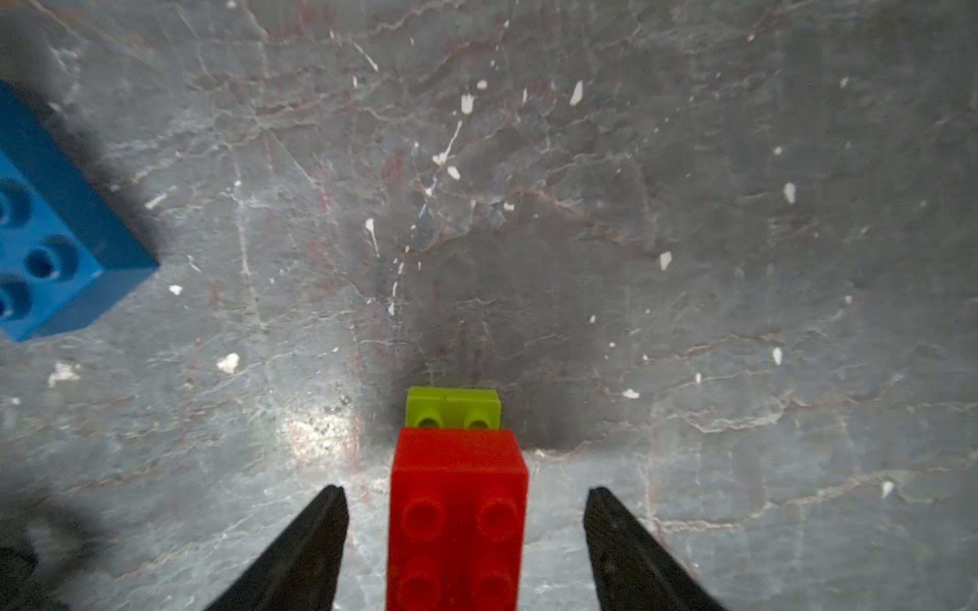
> In a pixel editor, which arrow, left or right, would you hold to drag a marker placed on the lime green plastic brick at 439,408 over to the blue brick at 73,257?
a: left
b: right
a: left
> Which way, rightward or leftward in the camera's view, must the blue brick at 73,257 be slid to knock into the lime green plastic brick at 439,408?
a: rightward
b: leftward
a: rightward
> If objects in the photo were listed from top to bottom, which of the lime green plastic brick at 439,408 or the blue brick at 73,257 would come earlier?
a: the lime green plastic brick
b: the blue brick
b: the blue brick
